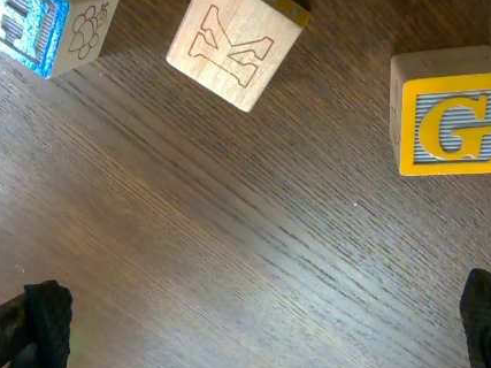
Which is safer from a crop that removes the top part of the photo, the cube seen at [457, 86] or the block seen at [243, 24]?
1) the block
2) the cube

2

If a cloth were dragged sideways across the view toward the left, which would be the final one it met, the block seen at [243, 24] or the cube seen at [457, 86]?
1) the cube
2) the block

2

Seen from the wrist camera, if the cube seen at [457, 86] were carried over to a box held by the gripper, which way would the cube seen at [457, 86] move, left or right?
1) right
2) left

2

